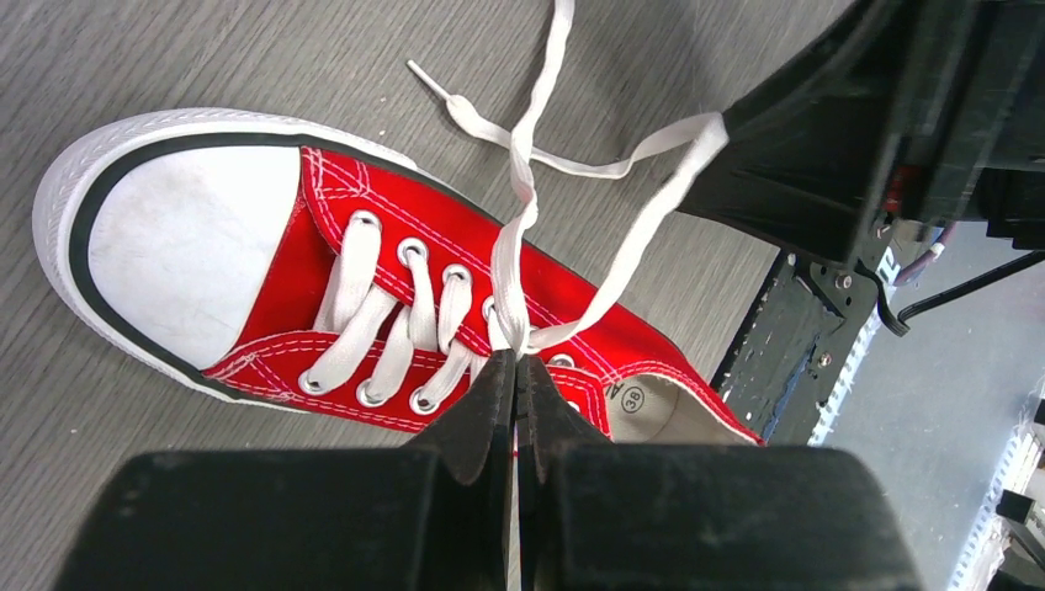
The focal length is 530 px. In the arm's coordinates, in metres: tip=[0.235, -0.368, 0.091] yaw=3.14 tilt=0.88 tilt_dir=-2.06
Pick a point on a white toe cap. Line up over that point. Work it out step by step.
White toe cap: at (190, 224)
Where the gripper would land: (422, 322)
Error right in the picture ≈ -0.076 m
Error up in the picture ≈ 0.039 m
Picture right, in the arm's axes = (cos(yaw), sin(yaw)) = (cos(3.14), sin(3.14)) = (-1.000, 0.002)
Picture up, in the arm's axes = (-sin(yaw), cos(yaw)) = (-0.002, -1.000)
Move = error right · picture right + error up · picture up = -0.076 · (-1.000, 0.002) + 0.039 · (-0.002, -1.000) = (0.076, -0.039) m
Goal = tip + move = (0.235, -0.368) + (0.076, -0.039) = (0.311, -0.407) m
Distance to move = √(0.076² + (-0.039)²) = 0.085 m
Lined up before moving (within 0.02 m)? 0.085 ≥ 0.02, so no
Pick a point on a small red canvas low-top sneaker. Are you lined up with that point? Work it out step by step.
Small red canvas low-top sneaker: at (259, 249)
Where the gripper would land: (422, 322)
Error right in the picture ≈ -0.061 m
Error up in the picture ≈ 0.032 m
Picture right, in the arm's axes = (cos(yaw), sin(yaw)) = (cos(3.14), sin(3.14)) = (-1.000, 0.002)
Picture up, in the arm's axes = (-sin(yaw), cos(yaw)) = (-0.002, -1.000)
Move = error right · picture right + error up · picture up = -0.061 · (-1.000, 0.002) + 0.032 · (-0.002, -1.000) = (0.061, -0.032) m
Goal = tip + move = (0.235, -0.368) + (0.061, -0.032) = (0.296, -0.400) m
Distance to move = √(0.061² + (-0.032)²) = 0.069 m
Lined up (within 0.02 m)? 0.069 ≥ 0.02, so no
